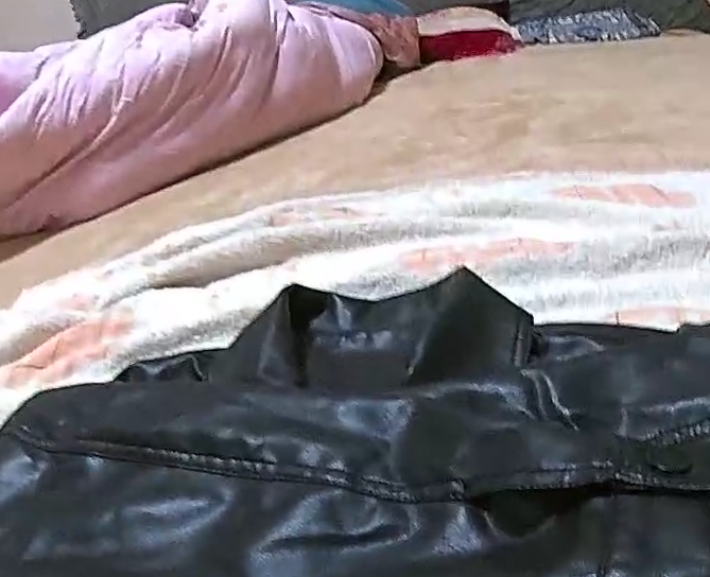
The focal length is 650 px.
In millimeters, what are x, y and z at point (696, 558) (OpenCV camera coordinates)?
(108, 81, 171)

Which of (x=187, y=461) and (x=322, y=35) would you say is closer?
(x=187, y=461)

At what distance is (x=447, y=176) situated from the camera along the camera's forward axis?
72.5 cm

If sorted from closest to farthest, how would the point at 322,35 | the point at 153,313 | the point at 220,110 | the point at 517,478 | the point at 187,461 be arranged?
1. the point at 517,478
2. the point at 187,461
3. the point at 153,313
4. the point at 220,110
5. the point at 322,35

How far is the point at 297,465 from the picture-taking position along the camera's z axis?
0.280 m

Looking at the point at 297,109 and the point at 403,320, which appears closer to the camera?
the point at 403,320

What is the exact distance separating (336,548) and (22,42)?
9.133ft

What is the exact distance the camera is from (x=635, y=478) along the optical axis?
204mm

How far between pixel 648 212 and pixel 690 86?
62.5 cm

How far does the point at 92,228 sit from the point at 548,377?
0.855m

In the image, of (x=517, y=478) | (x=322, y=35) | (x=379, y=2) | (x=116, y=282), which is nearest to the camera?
(x=517, y=478)

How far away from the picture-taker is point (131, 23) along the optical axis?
1073 millimetres

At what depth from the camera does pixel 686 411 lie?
0.249 m

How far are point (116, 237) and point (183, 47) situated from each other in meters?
0.350

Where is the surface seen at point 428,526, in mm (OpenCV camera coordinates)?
(27, 89, 232)

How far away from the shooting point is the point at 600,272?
439 mm

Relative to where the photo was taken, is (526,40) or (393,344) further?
(526,40)

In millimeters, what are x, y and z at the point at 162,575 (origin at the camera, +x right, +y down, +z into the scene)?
(-81, 113, 239)

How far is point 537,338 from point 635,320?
0.072 metres

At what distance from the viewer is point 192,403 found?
13.36 inches

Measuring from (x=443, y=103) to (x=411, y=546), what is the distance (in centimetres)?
101.0

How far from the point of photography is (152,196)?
1031 mm

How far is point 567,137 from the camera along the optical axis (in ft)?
2.598
